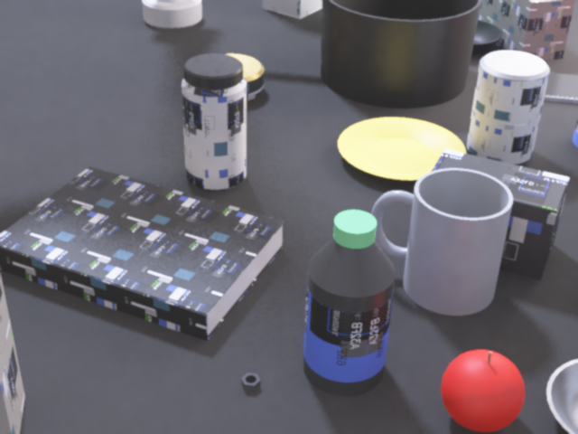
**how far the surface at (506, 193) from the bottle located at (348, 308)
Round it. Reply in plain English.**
Roughly 0.20 meters.

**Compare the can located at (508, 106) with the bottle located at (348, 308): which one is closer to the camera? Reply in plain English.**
Should be the bottle.

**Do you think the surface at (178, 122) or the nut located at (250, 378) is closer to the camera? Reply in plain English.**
Pretty sure it's the nut located at (250, 378).

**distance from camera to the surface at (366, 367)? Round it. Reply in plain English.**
Around 0.65 meters.

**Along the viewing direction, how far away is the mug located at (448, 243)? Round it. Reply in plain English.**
0.71 meters or so.

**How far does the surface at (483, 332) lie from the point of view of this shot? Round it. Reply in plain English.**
0.73 meters, roughly.

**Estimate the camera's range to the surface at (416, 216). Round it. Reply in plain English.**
It's 0.72 meters away.

